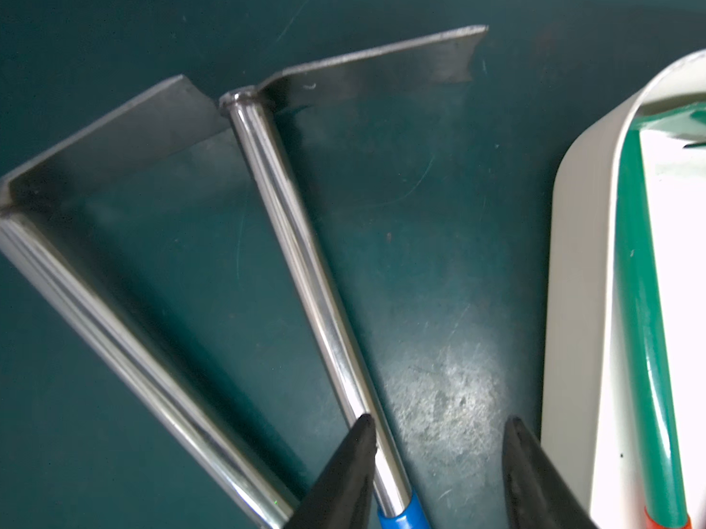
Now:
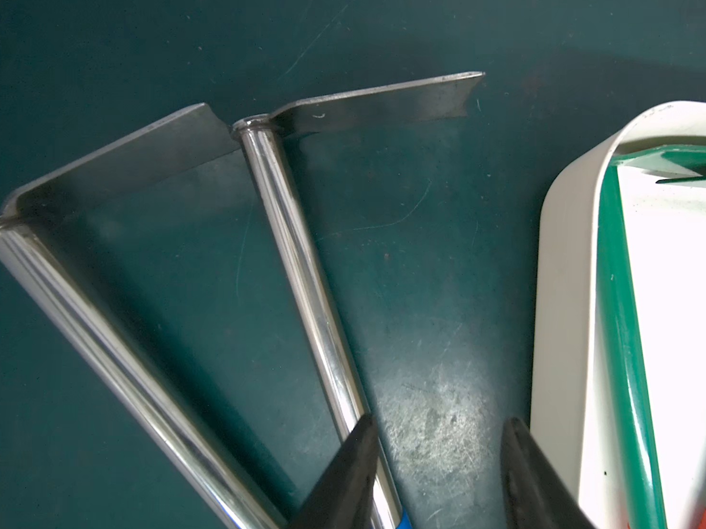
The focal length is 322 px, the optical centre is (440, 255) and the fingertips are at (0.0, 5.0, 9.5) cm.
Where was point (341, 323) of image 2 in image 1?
[344, 306]
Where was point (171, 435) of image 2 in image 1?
[181, 420]
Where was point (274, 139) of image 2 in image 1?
[264, 114]
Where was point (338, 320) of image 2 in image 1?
[340, 303]
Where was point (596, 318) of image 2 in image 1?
[614, 297]
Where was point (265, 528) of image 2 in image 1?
[278, 508]
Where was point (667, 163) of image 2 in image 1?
[697, 125]
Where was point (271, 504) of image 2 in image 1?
[282, 484]
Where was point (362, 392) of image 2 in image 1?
[368, 375]
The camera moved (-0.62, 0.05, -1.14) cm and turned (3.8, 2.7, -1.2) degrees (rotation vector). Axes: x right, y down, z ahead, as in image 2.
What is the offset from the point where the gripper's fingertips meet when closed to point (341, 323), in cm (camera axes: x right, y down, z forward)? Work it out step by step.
Same point in image 1: (344, 306)
Lens distortion: small
Corrected for the turn = (344, 306) rotated by (-3.8, -2.7, 1.2) degrees = (325, 327)
Disparity in x = 325 − 341 = -16 px
Pixels from centre = 325 − 440 = -115 px
Depth = (focal length × move right − pixels from centre × move ahead) / disparity = (322 × (-0.62) − (-115) × (-1.14)) / (-16) = (-199.64 − 131.1) / (-16) = -330.74 / (-16) = 20.7 cm
Right of the camera ≈ -6.3 cm
Down from the camera ≈ 4.1 cm
Offset = (right, down, depth) − fingertips = (-6.3, 4.1, 20.7) − (0.0, 5.0, 9.5) = (-6.3, -0.9, 11.2) cm
Would closing now pinch that exact spot? no
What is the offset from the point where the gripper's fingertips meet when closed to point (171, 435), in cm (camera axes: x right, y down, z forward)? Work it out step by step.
Same point in image 1: (181, 420)
Lens distortion: small
Corrected for the turn = (181, 420) rotated by (-3.8, -2.7, 1.2) degrees = (140, 450)
Disparity in x = 140 − 171 = -31 px
Pixels from centre = 140 − 440 = -300 px
Depth = (focal length × move right − pixels from centre × move ahead) / disparity = (322 × (-0.62) − (-300) × (-1.14)) / (-31) = (-199.64 − 342) / (-31) = -541.64 / (-31) = 17.5 cm
Right of the camera ≈ -14.7 cm
Down from the camera ≈ 9.2 cm
Offset = (right, down, depth) − fingertips = (-14.7, 9.2, 17.5) − (0.0, 5.0, 9.5) = (-14.7, 4.2, 8.0) cm
Would closing now pinch that exact spot? no
